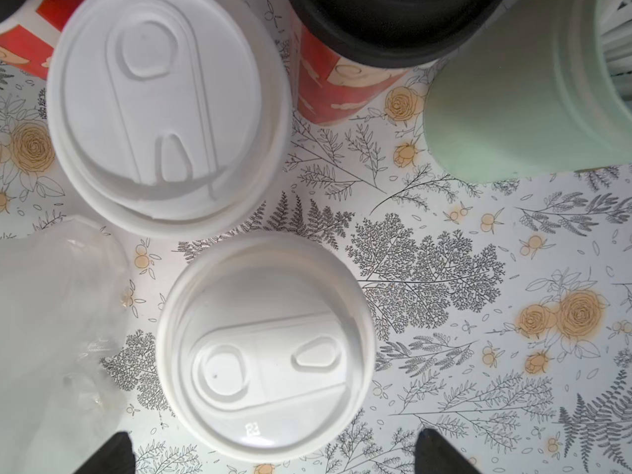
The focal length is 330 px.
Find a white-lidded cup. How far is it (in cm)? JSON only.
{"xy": [168, 88], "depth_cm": 11.1}
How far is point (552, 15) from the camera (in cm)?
15.7
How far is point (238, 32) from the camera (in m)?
0.111
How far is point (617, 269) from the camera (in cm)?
30.3
